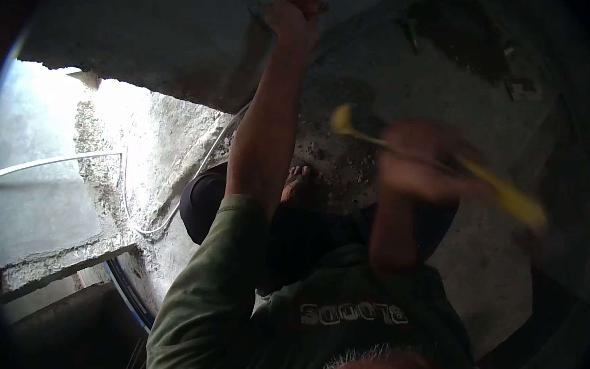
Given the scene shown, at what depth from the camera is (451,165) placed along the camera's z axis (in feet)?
0.504

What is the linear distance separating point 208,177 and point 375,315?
0.332m

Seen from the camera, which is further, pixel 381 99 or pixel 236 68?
pixel 381 99

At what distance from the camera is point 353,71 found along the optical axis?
2.256 ft

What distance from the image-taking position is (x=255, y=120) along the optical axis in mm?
258

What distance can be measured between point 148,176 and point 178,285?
1074 millimetres

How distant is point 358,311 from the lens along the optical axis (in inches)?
8.56

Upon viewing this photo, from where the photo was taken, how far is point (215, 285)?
0.169 m

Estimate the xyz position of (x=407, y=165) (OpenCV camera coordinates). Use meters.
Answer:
(0.111, -0.020, 0.188)

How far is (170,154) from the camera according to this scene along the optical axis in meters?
0.914

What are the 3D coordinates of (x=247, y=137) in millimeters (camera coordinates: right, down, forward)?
(-60, -59, 258)

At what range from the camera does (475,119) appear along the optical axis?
1.860ft

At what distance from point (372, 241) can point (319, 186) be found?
440mm

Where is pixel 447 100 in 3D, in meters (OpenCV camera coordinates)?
(0.565, -0.330, 0.590)

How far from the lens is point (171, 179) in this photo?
2.879 ft

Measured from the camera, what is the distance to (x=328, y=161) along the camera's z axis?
74.4cm

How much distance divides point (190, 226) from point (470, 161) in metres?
0.401

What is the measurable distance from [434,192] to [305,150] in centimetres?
61.0

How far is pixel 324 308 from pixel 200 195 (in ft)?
0.826
